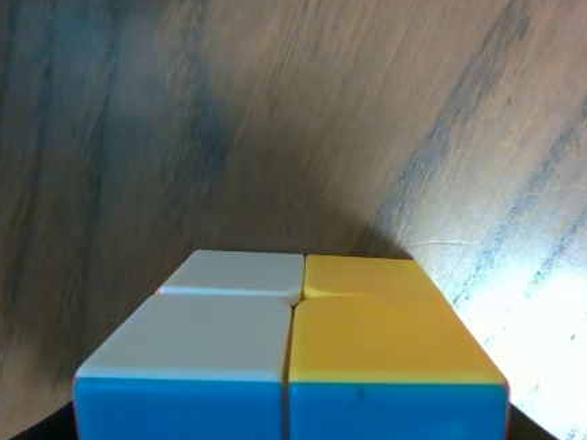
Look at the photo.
Which one's nearer, point [95, 243] or point [447, 344]?
Closer: point [447, 344]
how far away is point [446, 4] from the camera in this shot
The depth is 8.6 centimeters.
Give me the depth of point [286, 260].
I'd say 9.4 centimeters.
Could you work out the distance between point [74, 250] and point [300, 88]?
approx 6.3 centimeters
Compute the depth of point [74, 250] in camera coordinates.
10.0 centimeters or so.
what is distance of point [300, 88] to the camera
The depth is 9.0 centimeters.
